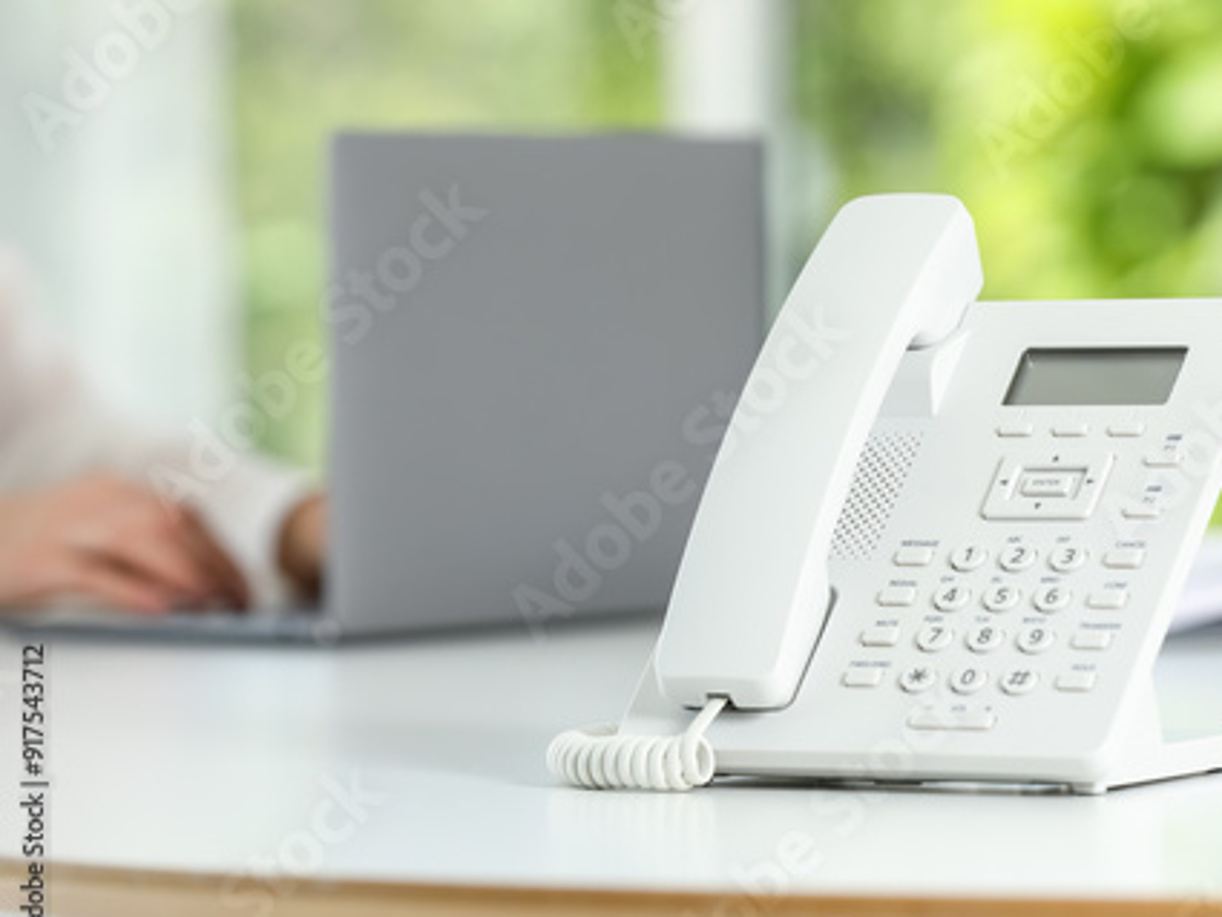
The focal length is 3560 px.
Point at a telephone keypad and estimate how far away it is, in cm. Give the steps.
Location: (999, 625)
Opposite edges: (843, 679), (1145, 559)
Span in pixels = sqrt((1145 - 843)**2 + (679 - 559)**2) = 325 px
Real span ~ 9.4 cm
Distance from the camera = focal length * real span / span in pixels = 3560 * 9.4 / 325 = 103.0 cm
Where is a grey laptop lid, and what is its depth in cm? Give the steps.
Location: (527, 366)
Opposite edges: (429, 625), (619, 136)
Span in pixels = sqrt((619 - 429)**2 + (625 - 136)**2) = 525 px
Real span ~ 23.4 cm
Distance from the camera = focal length * real span / span in pixels = 3560 * 23.4 / 525 = 158.7 cm
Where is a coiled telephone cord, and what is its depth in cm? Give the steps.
Location: (636, 757)
Opposite edges: (550, 766), (711, 751)
Span in pixels = sqrt((711 - 550)**2 + (766 - 751)**2) = 162 px
Real span ~ 4.7 cm
Distance from the camera = focal length * real span / span in pixels = 3560 * 4.7 / 162 = 103.3 cm
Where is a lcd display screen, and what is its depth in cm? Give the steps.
Location: (1096, 378)
Opposite edges: (1010, 383), (1180, 369)
Span in pixels = sqrt((1180 - 1010)**2 + (383 - 369)**2) = 171 px
Real span ~ 5.2 cm
Distance from the camera = focal length * real span / span in pixels = 3560 * 5.2 / 171 = 108.3 cm
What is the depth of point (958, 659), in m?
1.024
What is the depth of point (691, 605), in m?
1.046
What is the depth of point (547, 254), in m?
1.593
